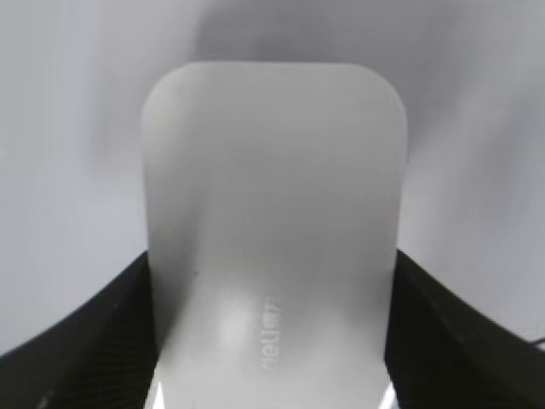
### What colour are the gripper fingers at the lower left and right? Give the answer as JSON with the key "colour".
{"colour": "black"}

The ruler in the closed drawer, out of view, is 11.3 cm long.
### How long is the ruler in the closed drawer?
11.3 cm

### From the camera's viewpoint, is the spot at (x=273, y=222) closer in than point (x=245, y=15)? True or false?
True.

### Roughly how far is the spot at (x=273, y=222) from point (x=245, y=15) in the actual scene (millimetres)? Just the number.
91

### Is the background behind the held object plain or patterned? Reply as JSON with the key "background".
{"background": "plain"}

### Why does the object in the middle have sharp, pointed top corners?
It doesn't; its top corners are rounded.

